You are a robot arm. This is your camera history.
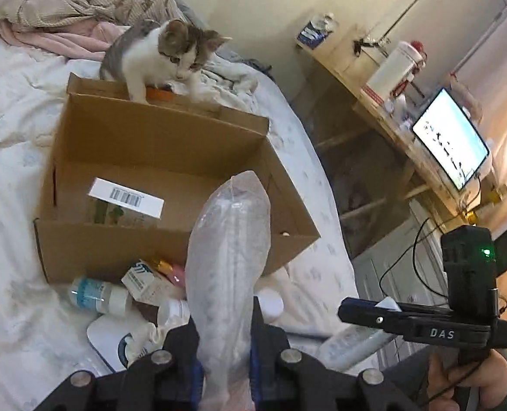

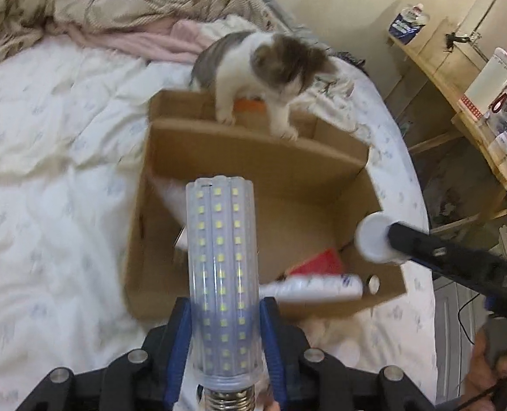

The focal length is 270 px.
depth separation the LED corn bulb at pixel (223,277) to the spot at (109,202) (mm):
167
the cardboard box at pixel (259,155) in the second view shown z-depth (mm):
318
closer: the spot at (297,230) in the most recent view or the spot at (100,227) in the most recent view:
spot at (100,227) in the most recent view
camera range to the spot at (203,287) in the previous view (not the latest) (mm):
92
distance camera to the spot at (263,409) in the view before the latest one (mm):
60
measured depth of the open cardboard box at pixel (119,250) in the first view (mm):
190
